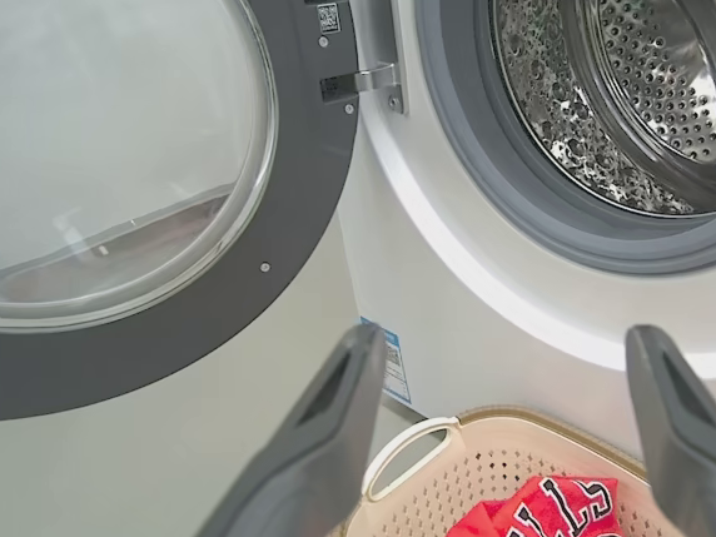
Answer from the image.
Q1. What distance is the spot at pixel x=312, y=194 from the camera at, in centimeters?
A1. 51.5

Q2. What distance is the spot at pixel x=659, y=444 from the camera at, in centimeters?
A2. 8.0

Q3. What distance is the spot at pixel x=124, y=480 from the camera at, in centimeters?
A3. 73.3

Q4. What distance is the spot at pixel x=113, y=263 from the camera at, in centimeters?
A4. 42.7

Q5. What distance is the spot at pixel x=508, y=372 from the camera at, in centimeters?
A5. 53.3

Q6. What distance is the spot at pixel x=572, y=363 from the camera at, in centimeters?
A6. 46.5

